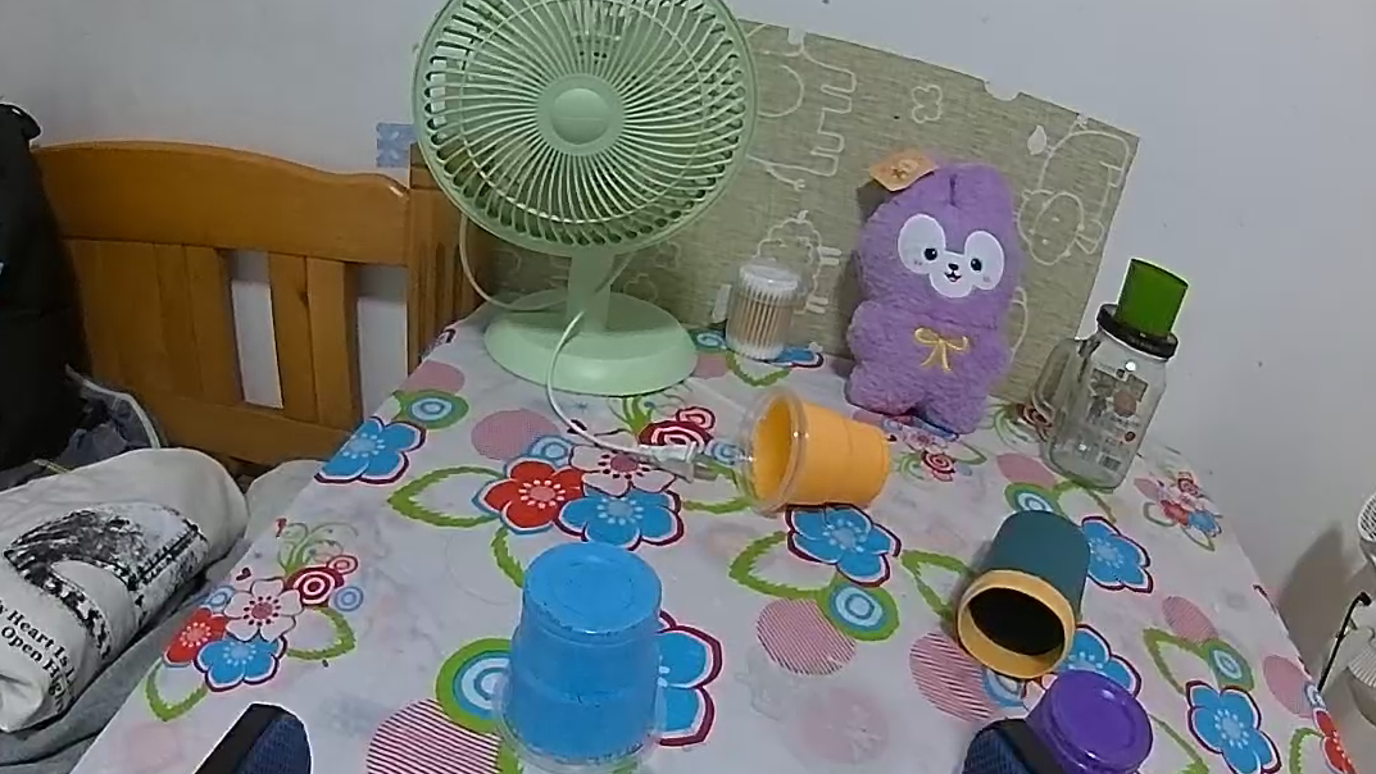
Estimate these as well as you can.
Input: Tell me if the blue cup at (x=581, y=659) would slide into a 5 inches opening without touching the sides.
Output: yes
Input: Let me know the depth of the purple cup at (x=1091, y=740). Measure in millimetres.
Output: 259 millimetres
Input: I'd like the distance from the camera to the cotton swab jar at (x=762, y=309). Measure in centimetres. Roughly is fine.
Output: 67 centimetres
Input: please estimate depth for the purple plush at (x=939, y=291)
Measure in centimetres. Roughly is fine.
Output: 58 centimetres
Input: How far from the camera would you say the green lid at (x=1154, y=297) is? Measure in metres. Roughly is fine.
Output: 0.50 metres
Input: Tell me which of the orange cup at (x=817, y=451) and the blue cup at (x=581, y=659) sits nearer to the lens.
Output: the blue cup
